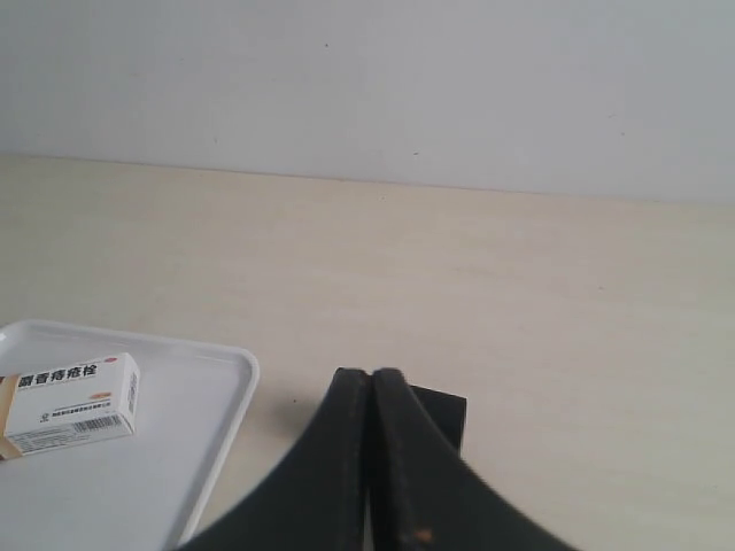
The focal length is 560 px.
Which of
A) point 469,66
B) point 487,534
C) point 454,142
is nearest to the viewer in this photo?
point 487,534

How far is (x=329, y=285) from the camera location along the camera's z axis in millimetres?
571

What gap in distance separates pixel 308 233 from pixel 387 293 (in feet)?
0.44

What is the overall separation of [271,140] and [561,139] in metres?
0.34

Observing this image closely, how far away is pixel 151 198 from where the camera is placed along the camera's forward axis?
2.340 ft

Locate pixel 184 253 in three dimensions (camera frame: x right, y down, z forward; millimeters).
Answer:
(-201, 0, 627)

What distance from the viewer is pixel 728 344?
48.0 cm

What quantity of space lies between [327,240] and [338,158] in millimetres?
121

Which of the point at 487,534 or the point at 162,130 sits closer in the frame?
the point at 487,534

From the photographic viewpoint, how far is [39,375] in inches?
18.25

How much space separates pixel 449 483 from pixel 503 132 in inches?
22.66

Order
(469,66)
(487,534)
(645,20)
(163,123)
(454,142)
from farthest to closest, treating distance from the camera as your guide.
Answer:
(163,123), (454,142), (469,66), (645,20), (487,534)

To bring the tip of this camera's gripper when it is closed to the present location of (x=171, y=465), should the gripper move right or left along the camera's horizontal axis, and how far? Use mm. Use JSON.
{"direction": "left", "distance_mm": 150}

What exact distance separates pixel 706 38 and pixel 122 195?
654mm

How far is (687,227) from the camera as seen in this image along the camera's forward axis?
594mm

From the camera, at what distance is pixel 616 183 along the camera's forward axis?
24.55 inches

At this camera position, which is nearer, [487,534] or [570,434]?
[487,534]

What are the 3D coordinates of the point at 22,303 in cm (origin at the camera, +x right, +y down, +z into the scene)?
(-35.1, 5.1, 58.3)

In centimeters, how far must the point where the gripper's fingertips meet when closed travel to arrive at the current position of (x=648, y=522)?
34.9

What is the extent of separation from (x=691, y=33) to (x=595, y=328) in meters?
0.27

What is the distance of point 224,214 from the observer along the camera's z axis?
0.68 meters

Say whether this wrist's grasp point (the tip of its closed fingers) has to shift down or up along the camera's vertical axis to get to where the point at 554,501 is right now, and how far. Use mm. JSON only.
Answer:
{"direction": "down", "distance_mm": 137}

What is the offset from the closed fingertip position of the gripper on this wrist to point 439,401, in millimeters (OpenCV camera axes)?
(48, 66, 261)

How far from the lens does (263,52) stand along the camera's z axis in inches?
24.06

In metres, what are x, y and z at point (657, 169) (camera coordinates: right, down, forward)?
(0.307, -0.088, 0.601)

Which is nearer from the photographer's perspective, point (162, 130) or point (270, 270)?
point (270, 270)

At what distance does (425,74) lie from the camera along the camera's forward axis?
584 mm
